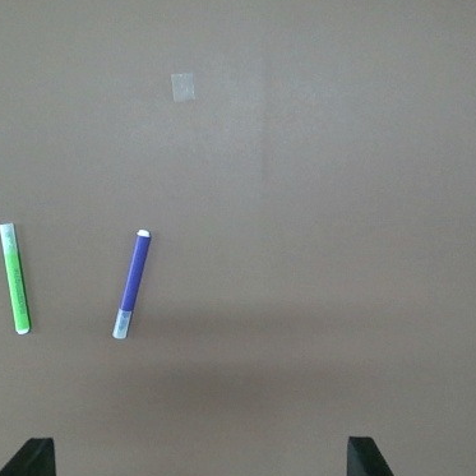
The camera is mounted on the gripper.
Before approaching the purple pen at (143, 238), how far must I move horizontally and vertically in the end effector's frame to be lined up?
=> 9.5 cm left and 5.4 cm up
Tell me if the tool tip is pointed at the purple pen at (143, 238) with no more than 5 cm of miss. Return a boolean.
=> False
